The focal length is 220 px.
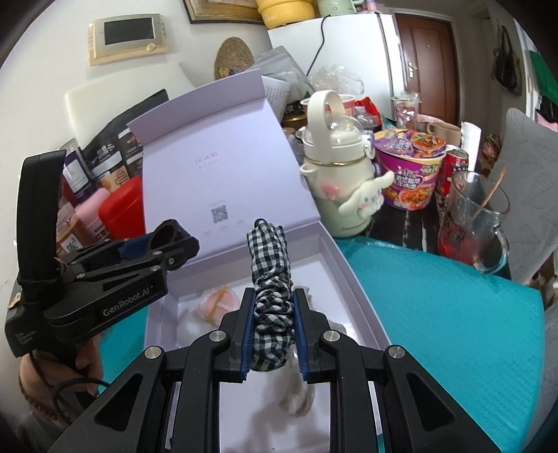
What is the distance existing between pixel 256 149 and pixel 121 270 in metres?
0.219

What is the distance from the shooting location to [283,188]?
9.85 inches

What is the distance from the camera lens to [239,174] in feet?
0.851

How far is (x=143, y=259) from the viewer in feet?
0.423

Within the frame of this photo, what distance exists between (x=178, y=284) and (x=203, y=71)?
0.633m

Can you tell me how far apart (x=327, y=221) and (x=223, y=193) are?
5.36 inches

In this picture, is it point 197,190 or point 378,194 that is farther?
point 197,190

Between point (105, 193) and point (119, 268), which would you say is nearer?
point (119, 268)

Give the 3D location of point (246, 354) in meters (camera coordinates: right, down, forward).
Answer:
(-0.010, 0.043, 0.070)

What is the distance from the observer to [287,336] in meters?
0.097

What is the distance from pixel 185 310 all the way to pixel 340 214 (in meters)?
0.231

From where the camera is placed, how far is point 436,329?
0.520 feet

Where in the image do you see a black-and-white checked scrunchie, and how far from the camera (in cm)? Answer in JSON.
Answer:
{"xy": [269, 278], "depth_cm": 11.4}

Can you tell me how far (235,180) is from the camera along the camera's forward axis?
0.258 metres

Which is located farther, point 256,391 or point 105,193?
point 105,193

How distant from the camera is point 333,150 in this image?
0.686ft

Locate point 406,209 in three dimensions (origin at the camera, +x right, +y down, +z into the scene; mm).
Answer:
(220, -47, 308)

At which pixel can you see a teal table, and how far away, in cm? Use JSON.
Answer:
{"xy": [436, 313], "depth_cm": 16.9}

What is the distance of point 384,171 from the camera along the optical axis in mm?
286

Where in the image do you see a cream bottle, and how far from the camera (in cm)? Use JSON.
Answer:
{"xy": [334, 174], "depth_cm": 22.7}
